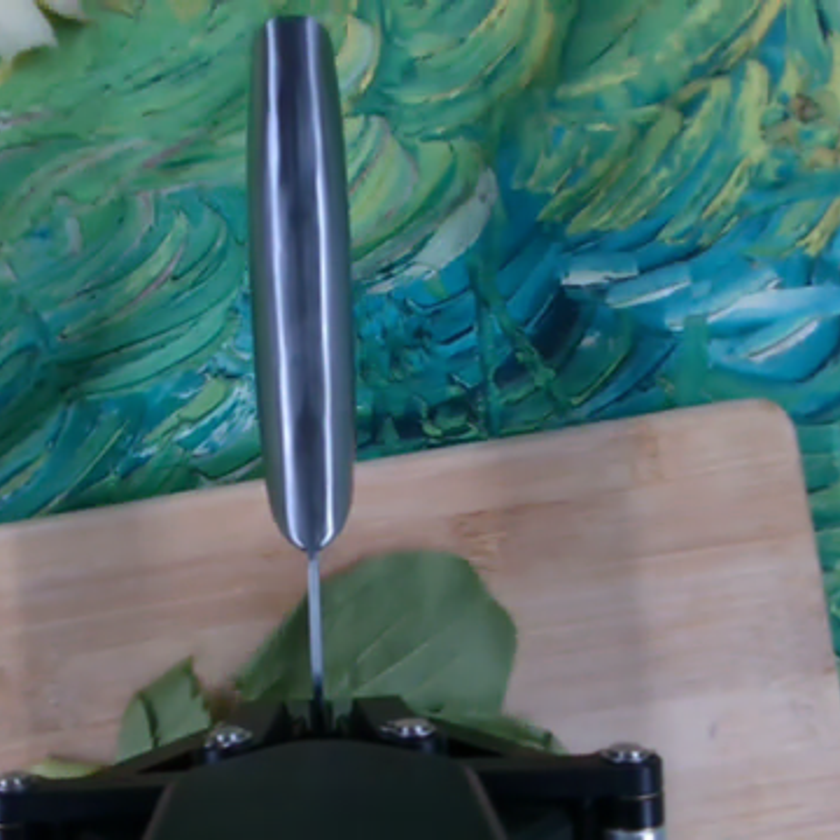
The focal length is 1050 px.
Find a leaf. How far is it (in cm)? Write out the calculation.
Location: (166, 715)
Edge pixels: (123, 723), (201, 691)
Size in the image = sqrt((201 - 123)**2 + (723 - 691)**2) = 84 px
Actual size ~ 2.2 cm
Distance = focal length * actual size / size in the image = 1050 * 2.2 / 84 = 27.5 cm
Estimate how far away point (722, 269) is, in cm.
29.7
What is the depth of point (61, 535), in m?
0.282
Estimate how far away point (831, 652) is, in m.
0.283
